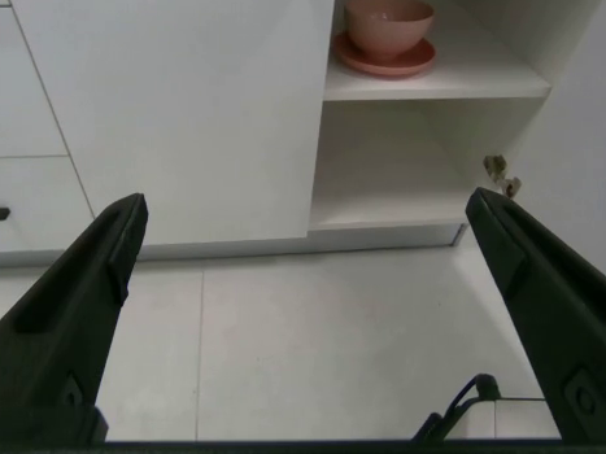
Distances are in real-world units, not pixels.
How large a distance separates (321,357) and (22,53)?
0.646 meters

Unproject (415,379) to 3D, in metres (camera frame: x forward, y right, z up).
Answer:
(0.752, 0.196, -0.268)

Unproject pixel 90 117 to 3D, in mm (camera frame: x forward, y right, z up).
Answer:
(590, -304, 156)

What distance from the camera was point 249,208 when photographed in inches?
29.12

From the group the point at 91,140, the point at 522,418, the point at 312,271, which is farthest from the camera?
the point at 312,271

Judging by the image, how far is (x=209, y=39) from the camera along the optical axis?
536 millimetres

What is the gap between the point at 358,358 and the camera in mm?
769

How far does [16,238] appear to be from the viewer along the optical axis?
73.1 centimetres

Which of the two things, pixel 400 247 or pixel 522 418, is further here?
pixel 400 247

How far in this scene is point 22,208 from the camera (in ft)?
2.255

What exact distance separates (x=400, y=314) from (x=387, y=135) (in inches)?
16.85

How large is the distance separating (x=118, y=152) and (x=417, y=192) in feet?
1.933

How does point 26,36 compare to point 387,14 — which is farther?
point 387,14

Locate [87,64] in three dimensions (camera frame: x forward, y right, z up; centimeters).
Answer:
(53.9, -28.1, 21.2)

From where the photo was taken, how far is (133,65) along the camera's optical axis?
0.547 metres

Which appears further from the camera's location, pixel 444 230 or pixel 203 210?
pixel 444 230

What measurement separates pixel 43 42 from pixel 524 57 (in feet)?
2.433

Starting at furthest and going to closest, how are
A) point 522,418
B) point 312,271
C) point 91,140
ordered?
point 312,271, point 91,140, point 522,418

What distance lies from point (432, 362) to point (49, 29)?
779 mm

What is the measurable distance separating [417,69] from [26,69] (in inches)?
22.09

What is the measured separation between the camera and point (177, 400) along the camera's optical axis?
0.694 metres

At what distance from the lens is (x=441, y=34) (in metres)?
0.808

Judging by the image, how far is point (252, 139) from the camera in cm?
64.4
